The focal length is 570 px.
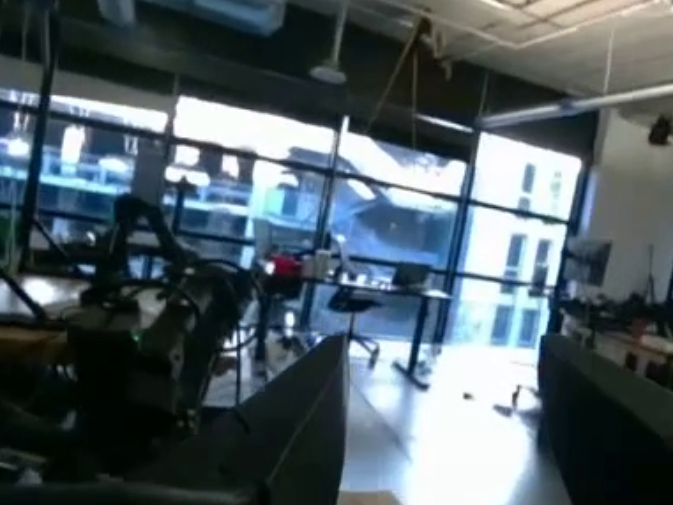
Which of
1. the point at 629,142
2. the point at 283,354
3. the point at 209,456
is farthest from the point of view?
the point at 629,142

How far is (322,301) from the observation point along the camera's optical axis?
15.728 ft

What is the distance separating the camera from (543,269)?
5.419 metres

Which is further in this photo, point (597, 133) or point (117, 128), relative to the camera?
point (597, 133)

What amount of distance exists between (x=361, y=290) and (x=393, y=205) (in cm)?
91.3

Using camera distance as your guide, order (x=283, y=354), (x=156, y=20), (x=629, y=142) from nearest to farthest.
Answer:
(x=283, y=354)
(x=156, y=20)
(x=629, y=142)

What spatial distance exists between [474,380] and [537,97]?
2.746 meters

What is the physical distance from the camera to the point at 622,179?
5091 millimetres

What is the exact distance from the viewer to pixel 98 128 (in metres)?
4.717

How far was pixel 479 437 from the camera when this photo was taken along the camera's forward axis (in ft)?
12.049

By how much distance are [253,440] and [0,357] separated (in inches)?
70.30

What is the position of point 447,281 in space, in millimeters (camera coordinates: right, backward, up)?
(1060, -5353, -274)

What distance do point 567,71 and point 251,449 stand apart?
542.2 cm

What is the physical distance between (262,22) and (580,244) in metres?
3.015

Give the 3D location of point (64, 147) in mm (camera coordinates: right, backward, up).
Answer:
(-2057, -4657, 800)

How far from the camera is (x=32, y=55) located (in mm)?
4263

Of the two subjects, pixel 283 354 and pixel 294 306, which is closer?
pixel 283 354

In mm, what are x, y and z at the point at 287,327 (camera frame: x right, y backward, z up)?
(-369, -4521, -583)

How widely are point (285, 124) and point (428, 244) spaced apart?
1.670 metres

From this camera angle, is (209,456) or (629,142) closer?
(209,456)

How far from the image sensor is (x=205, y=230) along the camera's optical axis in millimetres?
4967

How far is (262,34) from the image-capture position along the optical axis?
15.681 ft

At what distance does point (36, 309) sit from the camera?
1.780 meters
